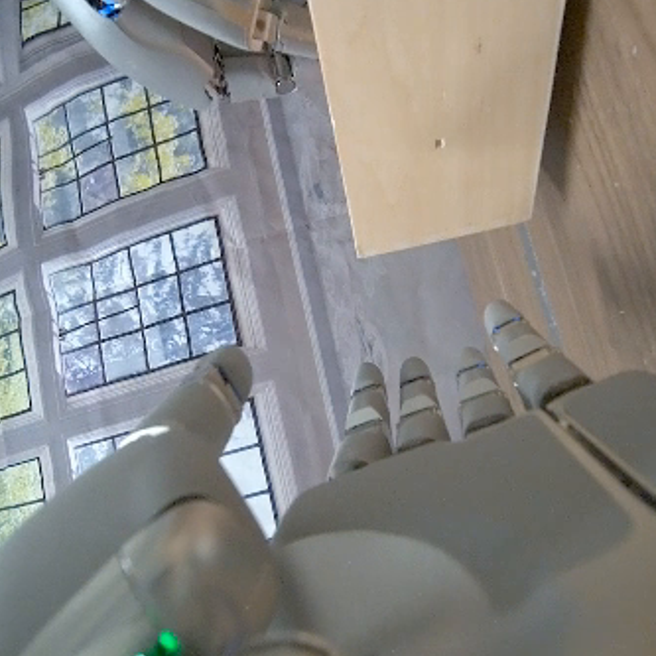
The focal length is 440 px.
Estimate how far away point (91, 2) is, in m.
0.207
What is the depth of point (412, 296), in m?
0.563
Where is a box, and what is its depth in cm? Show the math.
Position in the image: (448, 99)
Edges: (329, 114), (548, 114)
Size in pixels = 548 − 329 = 219 px
Actual size ≈ 9.0 cm
Depth = focal length × actual size / size in pixels = 440 × 9.0 / 219 = 18.1 cm
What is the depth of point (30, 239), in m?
0.649
